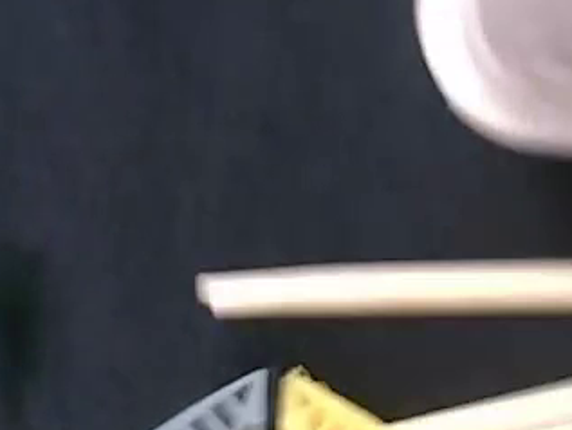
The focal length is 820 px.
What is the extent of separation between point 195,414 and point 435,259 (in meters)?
0.04

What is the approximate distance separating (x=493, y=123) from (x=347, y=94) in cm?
2.1

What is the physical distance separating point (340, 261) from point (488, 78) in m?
0.03

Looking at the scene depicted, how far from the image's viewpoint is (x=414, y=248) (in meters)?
0.12

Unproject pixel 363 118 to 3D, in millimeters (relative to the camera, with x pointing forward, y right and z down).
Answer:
(116, 11, -13)

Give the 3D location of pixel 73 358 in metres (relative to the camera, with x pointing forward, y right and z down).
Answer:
(0.118, -0.031, 0.021)

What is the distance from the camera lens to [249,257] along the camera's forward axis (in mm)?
117

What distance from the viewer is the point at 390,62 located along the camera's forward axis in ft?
0.38

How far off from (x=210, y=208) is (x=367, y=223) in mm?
22

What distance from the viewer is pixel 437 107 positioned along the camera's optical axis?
0.379 feet

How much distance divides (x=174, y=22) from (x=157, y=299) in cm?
3.8

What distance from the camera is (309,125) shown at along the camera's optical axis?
116mm

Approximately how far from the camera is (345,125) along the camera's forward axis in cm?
11.6

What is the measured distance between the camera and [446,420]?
118mm

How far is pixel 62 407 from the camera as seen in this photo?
11.9cm

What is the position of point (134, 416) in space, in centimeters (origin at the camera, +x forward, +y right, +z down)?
(11.9, -2.2, 2.9)

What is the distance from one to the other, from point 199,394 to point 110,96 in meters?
0.04

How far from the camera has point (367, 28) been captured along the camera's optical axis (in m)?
0.12
